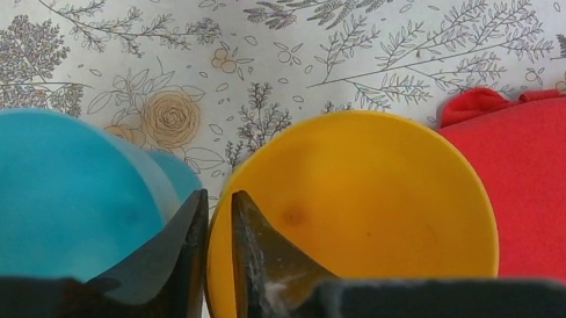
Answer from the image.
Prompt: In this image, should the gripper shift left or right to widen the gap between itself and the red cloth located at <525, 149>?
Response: Left

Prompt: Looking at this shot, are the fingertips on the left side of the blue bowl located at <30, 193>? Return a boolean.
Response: False

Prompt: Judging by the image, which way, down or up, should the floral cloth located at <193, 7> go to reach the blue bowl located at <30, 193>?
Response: Down

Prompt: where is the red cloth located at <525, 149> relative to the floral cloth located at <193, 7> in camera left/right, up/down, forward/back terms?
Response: Right by 19.7 centimetres, down by 9.4 centimetres, back by 4.1 centimetres

